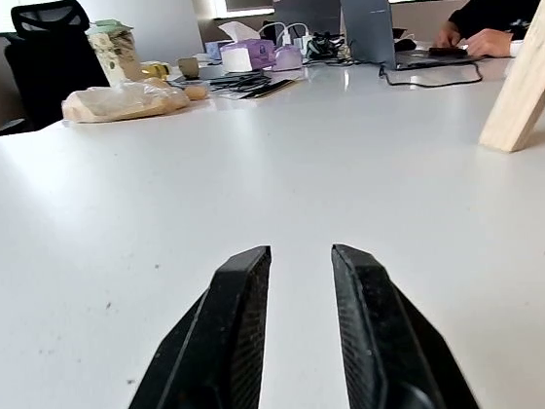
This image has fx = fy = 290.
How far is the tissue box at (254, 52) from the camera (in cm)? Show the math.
Actual span ≈ 15.1 cm
Endpoints: (222, 60), (273, 49)
Span in pixels = √((273 − 222)² + (60 − 49)²) = 52 px
Distance from the camera = focal length × actual span / span in pixels = 290 × 15.1 / 52 = 84.2 cm
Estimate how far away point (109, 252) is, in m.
0.216
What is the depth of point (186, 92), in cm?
63.8
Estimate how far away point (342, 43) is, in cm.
95.8
